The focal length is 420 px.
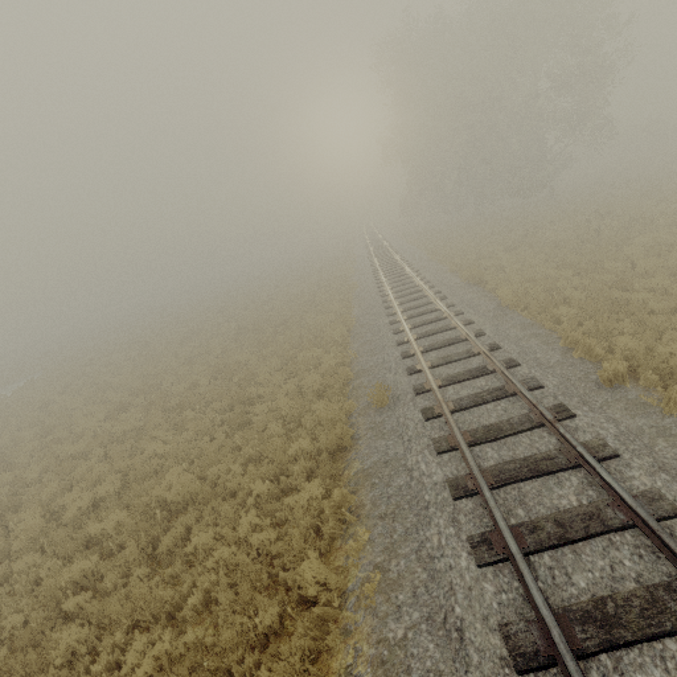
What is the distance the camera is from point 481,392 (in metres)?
9.04

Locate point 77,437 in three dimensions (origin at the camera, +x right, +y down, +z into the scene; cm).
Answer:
(-967, 361, 1604)

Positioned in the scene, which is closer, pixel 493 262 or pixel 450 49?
pixel 493 262

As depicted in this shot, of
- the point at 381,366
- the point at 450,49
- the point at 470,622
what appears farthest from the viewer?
the point at 450,49

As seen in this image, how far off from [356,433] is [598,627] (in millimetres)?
6025

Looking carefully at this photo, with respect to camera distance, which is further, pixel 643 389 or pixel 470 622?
pixel 643 389

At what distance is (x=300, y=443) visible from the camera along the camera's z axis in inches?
416

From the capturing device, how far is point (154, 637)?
258 inches

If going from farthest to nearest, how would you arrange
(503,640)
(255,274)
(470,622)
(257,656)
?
(255,274) > (257,656) > (470,622) > (503,640)

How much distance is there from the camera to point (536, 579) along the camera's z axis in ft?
16.1

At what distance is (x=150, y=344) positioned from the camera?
30414 mm

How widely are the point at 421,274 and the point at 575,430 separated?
16243 mm

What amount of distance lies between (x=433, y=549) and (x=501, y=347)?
641 cm

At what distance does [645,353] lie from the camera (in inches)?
334

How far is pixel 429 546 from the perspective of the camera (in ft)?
19.7

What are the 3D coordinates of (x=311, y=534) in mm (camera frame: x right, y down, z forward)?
(-447, 3233, 7169)

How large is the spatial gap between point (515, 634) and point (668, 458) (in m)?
3.61

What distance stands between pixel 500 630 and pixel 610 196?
3202 cm

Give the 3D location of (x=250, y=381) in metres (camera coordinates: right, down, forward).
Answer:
(-3.35, 1.60, 16.28)

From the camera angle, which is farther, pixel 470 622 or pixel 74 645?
pixel 74 645

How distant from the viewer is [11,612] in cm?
770

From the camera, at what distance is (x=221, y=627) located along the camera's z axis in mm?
6403
